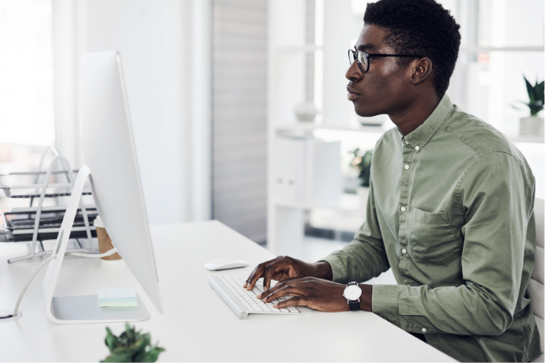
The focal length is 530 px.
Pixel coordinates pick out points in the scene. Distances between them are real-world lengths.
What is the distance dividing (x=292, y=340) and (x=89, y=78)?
0.60 m

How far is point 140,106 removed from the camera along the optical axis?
10.9 ft

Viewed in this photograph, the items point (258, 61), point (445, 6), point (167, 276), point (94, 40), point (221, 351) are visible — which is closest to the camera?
point (221, 351)

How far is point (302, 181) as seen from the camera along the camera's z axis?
2818mm

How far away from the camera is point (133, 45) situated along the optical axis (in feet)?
10.7

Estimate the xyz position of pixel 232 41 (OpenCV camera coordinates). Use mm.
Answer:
(-272, -955, 3588)

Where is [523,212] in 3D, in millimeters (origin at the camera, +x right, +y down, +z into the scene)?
(535, 67, 1123)

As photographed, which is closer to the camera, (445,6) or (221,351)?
(221,351)

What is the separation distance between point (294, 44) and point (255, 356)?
7.48 feet

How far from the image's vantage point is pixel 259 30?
3.62 meters

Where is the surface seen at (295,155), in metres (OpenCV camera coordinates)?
(0.12, -0.14, 2.79)

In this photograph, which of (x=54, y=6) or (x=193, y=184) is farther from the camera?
(x=193, y=184)

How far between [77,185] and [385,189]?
2.63 ft

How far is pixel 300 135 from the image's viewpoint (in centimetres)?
292

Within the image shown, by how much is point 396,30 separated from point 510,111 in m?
1.76

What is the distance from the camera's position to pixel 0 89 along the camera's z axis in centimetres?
277

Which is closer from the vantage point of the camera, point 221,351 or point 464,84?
point 221,351

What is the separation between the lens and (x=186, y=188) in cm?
363

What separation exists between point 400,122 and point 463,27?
5.80 feet

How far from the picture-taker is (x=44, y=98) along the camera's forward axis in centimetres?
292

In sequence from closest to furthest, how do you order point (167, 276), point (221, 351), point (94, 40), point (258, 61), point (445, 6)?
point (221, 351) < point (167, 276) < point (445, 6) < point (94, 40) < point (258, 61)

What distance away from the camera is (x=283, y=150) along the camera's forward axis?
283 cm

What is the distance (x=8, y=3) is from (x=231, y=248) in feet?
6.69
